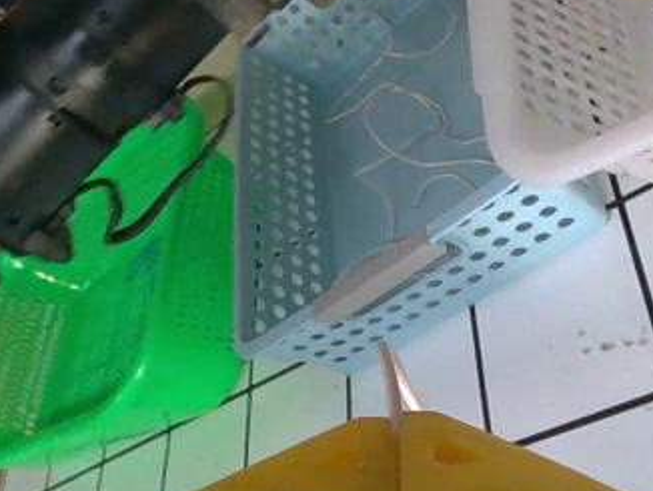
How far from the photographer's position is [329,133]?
61.3cm

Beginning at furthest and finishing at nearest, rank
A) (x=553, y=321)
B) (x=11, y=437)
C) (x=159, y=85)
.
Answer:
(x=11, y=437)
(x=553, y=321)
(x=159, y=85)

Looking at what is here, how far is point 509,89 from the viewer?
331 mm

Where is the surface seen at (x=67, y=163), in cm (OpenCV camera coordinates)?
(-8.2, -2.6, 25.4)

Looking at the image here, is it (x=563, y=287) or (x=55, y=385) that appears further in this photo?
(x=55, y=385)

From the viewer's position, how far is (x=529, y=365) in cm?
39.9

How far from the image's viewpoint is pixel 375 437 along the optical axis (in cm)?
8.6

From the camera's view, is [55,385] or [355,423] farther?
[55,385]

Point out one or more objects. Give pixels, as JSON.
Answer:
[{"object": "blue basket", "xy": [341, 261]}]

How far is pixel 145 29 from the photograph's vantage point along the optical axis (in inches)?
9.49

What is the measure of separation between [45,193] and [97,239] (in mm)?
562

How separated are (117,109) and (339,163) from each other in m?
0.345

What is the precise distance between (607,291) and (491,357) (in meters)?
0.073

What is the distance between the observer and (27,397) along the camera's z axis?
2.625 feet

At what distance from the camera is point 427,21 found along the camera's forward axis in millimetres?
570

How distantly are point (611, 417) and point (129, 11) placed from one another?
0.873 ft

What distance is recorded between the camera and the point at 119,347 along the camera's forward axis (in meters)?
0.748

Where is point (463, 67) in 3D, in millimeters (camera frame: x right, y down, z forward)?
(92, -120, 519)
